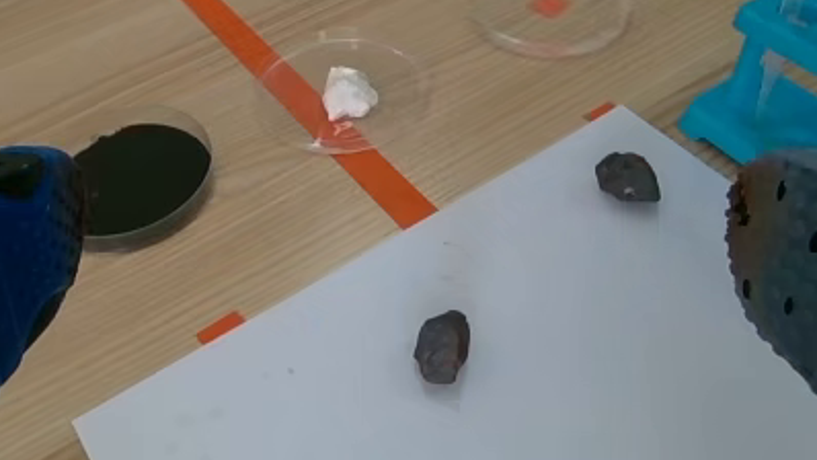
What depth does the camera see the rock at pixel column 444, row 335 at? Measure in centimetres. Tell me briefly.
30.8 centimetres, roughly.
I'd like to know the width of the rock at pixel column 444, row 335. Measure in centimetres. Tell me briefly.
2.0 centimetres or so.
